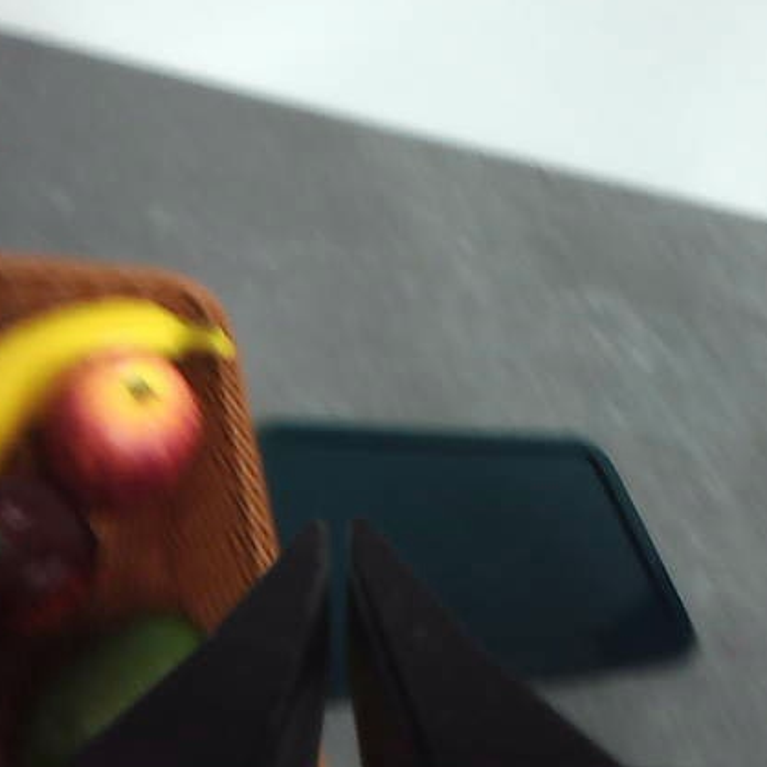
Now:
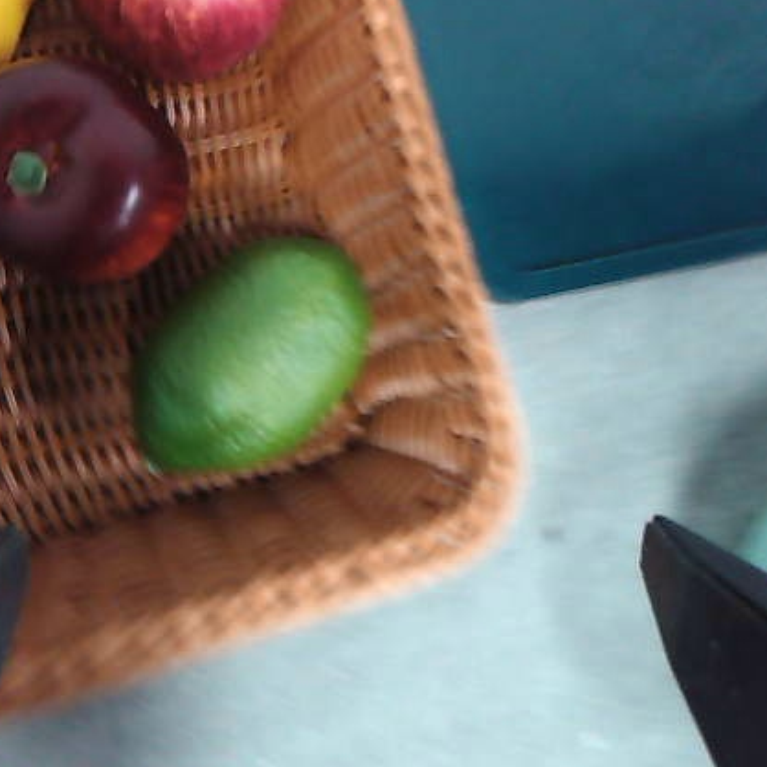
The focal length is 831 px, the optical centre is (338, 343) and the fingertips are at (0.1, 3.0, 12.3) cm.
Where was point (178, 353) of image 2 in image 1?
[64, 687]
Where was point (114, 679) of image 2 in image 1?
out of view
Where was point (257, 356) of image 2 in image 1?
[125, 693]
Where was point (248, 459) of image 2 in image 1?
out of view
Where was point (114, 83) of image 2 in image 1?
[64, 496]
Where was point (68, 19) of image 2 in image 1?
[33, 471]
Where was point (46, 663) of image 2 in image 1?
out of view
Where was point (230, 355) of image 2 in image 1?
[103, 690]
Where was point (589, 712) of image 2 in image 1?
out of view
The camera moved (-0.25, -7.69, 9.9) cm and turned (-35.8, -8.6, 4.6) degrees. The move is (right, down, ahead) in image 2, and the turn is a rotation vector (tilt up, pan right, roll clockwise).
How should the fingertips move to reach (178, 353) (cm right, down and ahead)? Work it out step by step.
Match in image 1: (64, 687)
Lens distortion: small
Without the rotation = (64, 687) rotated by (35.8, 8.6, -4.6) degrees = (217, 158)
Disparity in y = 158 − 353 = -195 px
Pixels from centre = 158 − 343 = -185 px
Depth = (focal length × move down − pixels from centre × move ahead) / disparity = (831 × (-7.69) − (-185) × 9.9) / (-195) = (-6390.39 − (-1831.5)) / (-195) = -4558.89 / (-195) = 23.4 cm
Right of the camera = (x − centre x) × depth / focal length = (178 − 338) × 23.4 / 831 = -4.5 cm
Down from the camera = (y − centre y) × depth / focal length = (353 − 343) × 23.4 / 831 = 0.3 cm
From the fingertips = (right, down, depth) − fingertips = (-4.5, 0.3, 23.4) − (0.1, 3.0, 12.3) = (-4.6, -2.7, 11.1) cm
Between the fingers? no
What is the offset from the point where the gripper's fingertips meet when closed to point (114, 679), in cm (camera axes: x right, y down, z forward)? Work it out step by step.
Match in image 1: out of view, so can't triangulate
Estimated depth ≈ 20.9 cm
Right of the camera = (x − centre x) × depth / focal length = (114 − 338) × 20.9 / 831 = -5.6 cm
Down from the camera = (y − centre y) × depth / focal length = (679 − 343) × 20.9 / 831 = 8.5 cm
From the fingertips = (right, down, depth) − fingertips = (-5.6, 8.5, 20.9) − (0.1, 3.0, 12.3) = (-5.7, 5.5, 8.6) cm
Between the fingers? no
